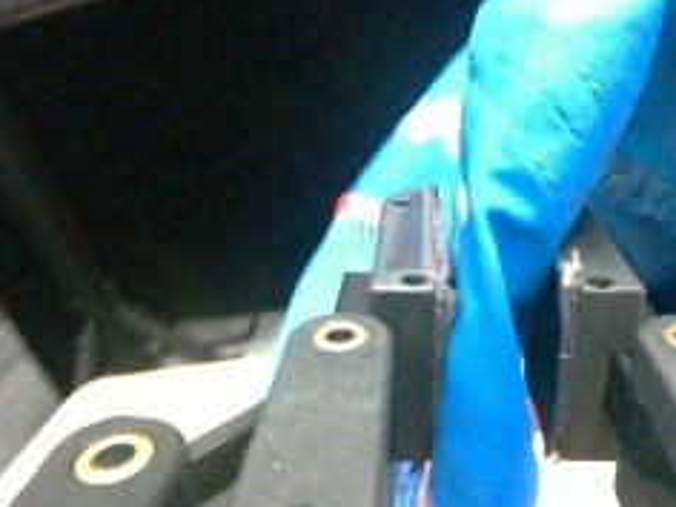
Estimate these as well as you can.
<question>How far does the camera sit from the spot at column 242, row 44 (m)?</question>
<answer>1.40</answer>
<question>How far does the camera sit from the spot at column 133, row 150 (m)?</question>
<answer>1.59</answer>
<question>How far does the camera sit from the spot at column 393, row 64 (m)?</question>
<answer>1.34</answer>
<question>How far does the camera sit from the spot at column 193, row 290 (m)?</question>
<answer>1.78</answer>
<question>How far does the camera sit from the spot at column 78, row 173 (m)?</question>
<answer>1.58</answer>
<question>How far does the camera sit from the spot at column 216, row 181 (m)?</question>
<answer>1.60</answer>
